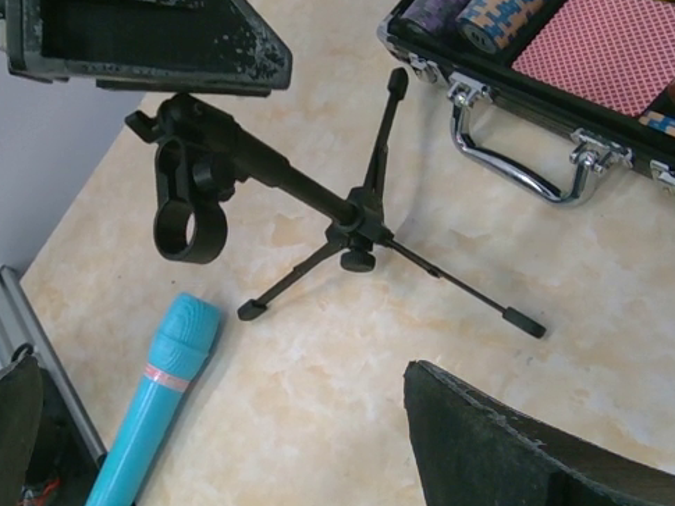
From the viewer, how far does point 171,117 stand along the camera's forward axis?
0.824 feet

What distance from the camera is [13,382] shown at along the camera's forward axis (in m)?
0.117

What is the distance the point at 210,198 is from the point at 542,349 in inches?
7.82

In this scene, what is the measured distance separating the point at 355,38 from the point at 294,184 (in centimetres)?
26.3

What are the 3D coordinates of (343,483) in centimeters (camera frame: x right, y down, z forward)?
(0.3, 14.1, 36.6)

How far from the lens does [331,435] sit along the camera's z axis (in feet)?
1.260

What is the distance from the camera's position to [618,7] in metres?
0.380

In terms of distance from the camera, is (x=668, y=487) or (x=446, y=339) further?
(x=446, y=339)

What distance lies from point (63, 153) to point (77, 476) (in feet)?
1.346

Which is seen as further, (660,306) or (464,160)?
(464,160)

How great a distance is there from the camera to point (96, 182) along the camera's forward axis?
67.2 centimetres

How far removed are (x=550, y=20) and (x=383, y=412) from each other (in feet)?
0.869

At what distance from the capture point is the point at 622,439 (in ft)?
1.001

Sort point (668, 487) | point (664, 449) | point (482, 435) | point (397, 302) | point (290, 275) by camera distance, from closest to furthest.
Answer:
point (668, 487) → point (482, 435) → point (664, 449) → point (397, 302) → point (290, 275)

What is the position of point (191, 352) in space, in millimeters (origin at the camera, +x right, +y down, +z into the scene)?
(-110, 75, 439)

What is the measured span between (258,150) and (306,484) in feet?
0.717

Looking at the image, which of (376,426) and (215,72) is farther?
(376,426)

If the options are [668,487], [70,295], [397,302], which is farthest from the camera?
[70,295]

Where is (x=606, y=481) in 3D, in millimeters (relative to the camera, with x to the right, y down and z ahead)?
(34, 29, 81)

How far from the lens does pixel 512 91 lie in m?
0.375

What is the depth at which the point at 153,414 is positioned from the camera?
1.422 feet

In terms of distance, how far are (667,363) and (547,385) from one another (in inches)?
2.13

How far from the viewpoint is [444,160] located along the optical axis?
1.407 ft
